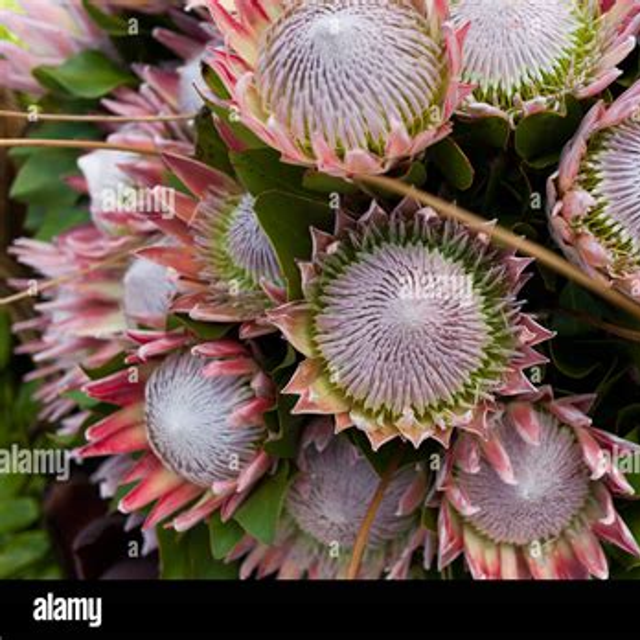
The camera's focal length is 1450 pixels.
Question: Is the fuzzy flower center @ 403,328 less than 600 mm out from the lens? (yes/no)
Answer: No

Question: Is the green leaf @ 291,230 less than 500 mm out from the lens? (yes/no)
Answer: No

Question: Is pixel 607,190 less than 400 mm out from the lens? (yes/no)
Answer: No

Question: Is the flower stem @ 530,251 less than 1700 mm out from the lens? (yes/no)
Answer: Yes

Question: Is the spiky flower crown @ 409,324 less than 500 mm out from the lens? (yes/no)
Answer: No

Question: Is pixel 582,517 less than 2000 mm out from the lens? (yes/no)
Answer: Yes

